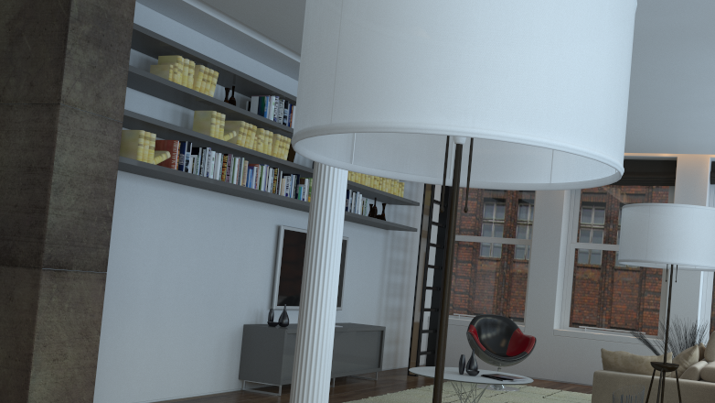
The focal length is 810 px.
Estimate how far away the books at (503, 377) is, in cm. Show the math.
Edges: (481, 375), (526, 378)
True size ≈ 36.2 cm
Apparent size = √((526 − 481)² + (378 − 375)²) = 45 px
Distance from the camera = focal length × true size / apparent size = 810 × 36.2 / 45 = 651.6 cm
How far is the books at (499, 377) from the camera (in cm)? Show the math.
Edges: (481, 375), (523, 378)
True size ≈ 33.6 cm
Apparent size = √((523 − 481)² + (378 − 375)²) = 42 px
Distance from the camera = focal length × true size / apparent size = 810 × 33.6 / 42 = 648.0 cm
